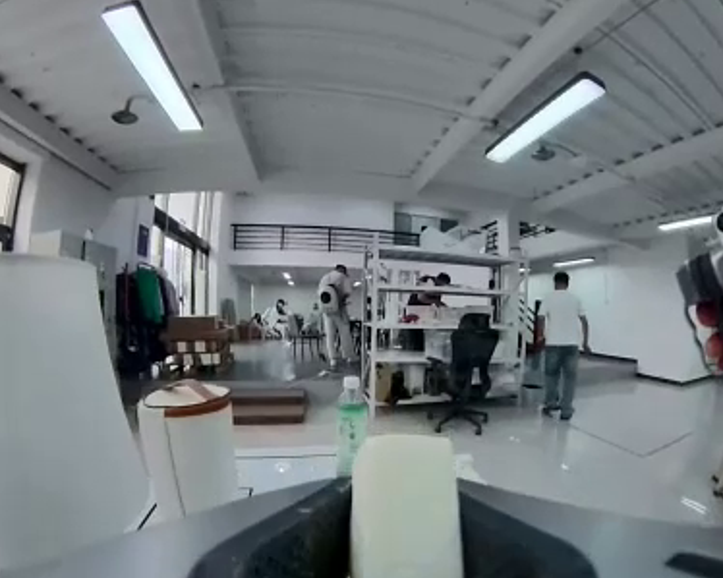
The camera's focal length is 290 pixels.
measured depth of pixel column 515, row 370: 3.39 m
range to pixel column 213, row 414: 0.36 m
pixel column 375, row 113 distance from pixel column 515, row 370: 3.32 m
depth reading for pixel column 333, row 165: 3.48 m
